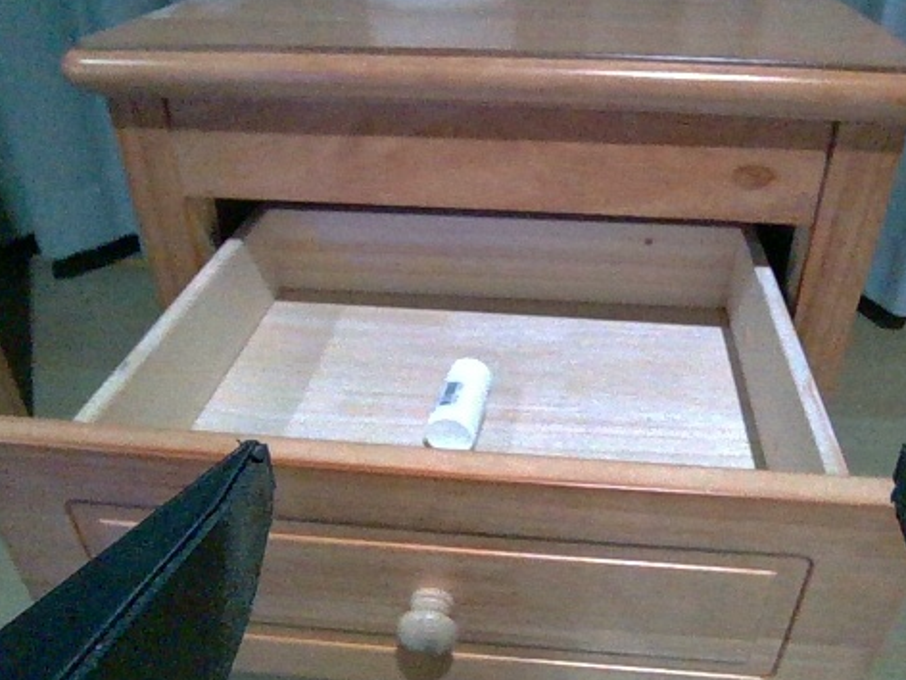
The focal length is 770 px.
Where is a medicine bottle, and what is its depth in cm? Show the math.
Pixel: (461, 402)
Endpoints: (438, 398), (484, 413)
Apparent size = √((484 − 438)² + (413 − 398)²) = 48 px
True size ≈ 2.7 cm
Depth = focal length × true size / apparent size = 770 × 2.7 / 48 = 43.3 cm
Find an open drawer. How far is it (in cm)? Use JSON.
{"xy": [670, 567], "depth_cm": 29.9}
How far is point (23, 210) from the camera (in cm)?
121.6
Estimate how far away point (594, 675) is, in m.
0.338
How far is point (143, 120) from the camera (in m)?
0.453
